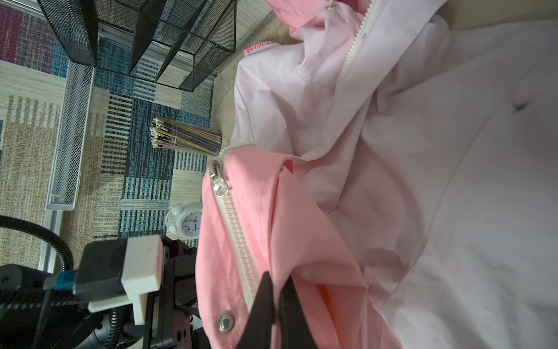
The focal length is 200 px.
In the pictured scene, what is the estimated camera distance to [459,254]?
5.88 inches

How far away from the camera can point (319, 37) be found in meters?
0.218

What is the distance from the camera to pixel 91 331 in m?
0.184

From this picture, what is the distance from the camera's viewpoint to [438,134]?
165mm

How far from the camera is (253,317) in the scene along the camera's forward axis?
6.6cm

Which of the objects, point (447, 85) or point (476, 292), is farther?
point (447, 85)

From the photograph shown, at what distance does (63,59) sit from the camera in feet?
1.845

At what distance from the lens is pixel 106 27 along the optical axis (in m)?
0.556

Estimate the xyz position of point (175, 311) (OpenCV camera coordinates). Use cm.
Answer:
(-9.3, 12.0, 18.1)

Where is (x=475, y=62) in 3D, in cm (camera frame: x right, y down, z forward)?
(15.7, -8.1, 15.5)

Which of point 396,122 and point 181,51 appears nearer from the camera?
point 396,122

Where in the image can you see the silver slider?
(218, 184)

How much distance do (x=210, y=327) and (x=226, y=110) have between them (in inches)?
23.52

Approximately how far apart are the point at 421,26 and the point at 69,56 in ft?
2.308

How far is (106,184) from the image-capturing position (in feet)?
2.055

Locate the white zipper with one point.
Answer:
(238, 238)

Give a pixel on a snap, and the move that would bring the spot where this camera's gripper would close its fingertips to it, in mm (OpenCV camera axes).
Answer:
(226, 321), offset (-29, 34, 25)

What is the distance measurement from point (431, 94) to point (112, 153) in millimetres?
809

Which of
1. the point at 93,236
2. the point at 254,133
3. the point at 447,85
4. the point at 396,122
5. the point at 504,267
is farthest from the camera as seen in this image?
the point at 93,236

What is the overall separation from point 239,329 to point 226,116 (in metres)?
0.589
